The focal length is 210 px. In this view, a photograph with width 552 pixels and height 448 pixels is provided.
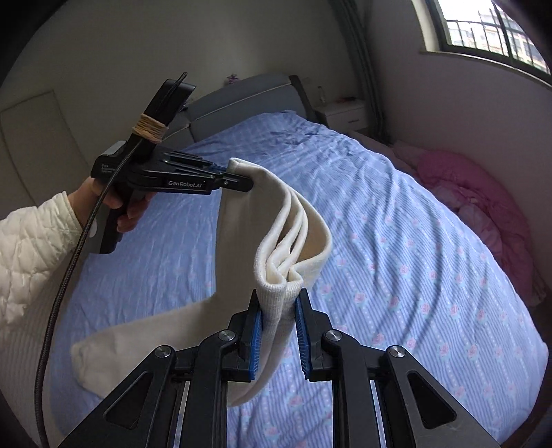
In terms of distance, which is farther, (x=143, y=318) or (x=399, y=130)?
(x=399, y=130)

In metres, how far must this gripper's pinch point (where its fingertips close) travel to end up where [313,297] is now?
0.261

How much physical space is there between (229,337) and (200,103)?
187.0 cm

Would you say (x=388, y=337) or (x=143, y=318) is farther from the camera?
(x=143, y=318)

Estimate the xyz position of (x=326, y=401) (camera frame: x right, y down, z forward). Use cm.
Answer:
(6.8, 24.0, 23.8)

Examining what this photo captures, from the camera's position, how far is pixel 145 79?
1.265m

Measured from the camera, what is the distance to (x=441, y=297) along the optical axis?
0.913ft

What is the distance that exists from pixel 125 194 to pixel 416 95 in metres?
1.627

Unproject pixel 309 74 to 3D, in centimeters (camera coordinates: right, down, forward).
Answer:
(27.4, -147.9, 150.9)

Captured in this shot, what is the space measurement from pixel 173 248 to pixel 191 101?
1.618m

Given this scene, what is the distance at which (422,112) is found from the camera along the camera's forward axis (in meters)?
1.020

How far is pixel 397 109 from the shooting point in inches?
48.96

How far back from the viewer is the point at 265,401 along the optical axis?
0.263 meters

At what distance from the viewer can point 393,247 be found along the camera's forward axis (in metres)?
0.386

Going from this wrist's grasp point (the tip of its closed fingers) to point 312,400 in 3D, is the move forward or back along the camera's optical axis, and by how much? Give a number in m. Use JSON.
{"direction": "forward", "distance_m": 0.116}

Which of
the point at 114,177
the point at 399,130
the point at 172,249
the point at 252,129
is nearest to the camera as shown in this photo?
the point at 114,177

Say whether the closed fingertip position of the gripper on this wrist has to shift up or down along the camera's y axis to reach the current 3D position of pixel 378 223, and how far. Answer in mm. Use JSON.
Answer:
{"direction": "up", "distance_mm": 66}

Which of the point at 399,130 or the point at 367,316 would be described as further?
the point at 399,130

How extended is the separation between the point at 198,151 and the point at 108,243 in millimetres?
1243

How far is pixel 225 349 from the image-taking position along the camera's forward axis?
2.81 inches

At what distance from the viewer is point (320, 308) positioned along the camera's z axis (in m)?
0.354

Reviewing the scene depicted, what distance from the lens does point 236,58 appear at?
4.420 feet

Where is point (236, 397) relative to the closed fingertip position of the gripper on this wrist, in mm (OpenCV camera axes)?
(-38, 99, 12)

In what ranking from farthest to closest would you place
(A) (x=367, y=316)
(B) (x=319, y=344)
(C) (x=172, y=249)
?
1. (C) (x=172, y=249)
2. (A) (x=367, y=316)
3. (B) (x=319, y=344)

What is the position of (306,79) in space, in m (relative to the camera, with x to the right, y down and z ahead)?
(0.246, -1.438, 1.540)

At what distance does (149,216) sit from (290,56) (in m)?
1.737

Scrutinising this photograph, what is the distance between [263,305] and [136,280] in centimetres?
67.0
